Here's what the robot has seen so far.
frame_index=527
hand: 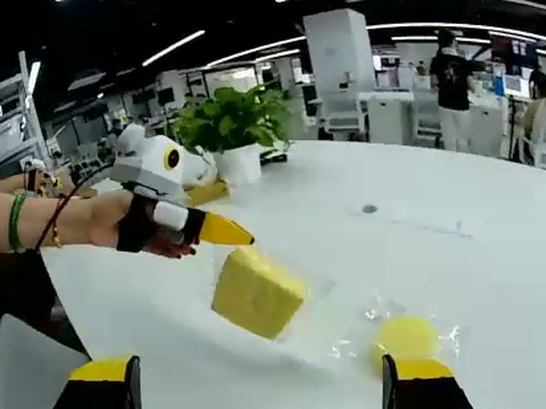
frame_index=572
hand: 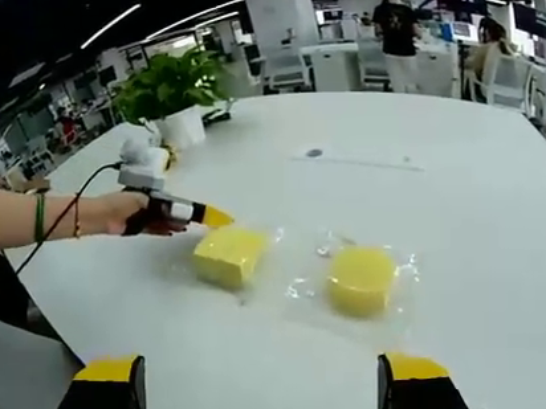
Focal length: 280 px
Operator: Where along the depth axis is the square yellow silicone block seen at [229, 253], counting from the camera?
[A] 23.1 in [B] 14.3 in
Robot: [B]
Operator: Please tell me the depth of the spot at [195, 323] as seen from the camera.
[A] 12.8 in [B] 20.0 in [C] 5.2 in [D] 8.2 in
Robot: [A]
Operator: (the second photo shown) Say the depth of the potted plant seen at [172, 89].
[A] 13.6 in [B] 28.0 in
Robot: [B]
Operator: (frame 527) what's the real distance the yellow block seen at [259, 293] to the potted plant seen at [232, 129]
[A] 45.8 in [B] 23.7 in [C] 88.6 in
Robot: [B]
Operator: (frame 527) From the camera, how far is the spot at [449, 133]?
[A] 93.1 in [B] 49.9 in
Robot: [A]
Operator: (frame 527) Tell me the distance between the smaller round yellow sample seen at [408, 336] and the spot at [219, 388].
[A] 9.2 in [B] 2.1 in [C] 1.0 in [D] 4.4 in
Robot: [A]
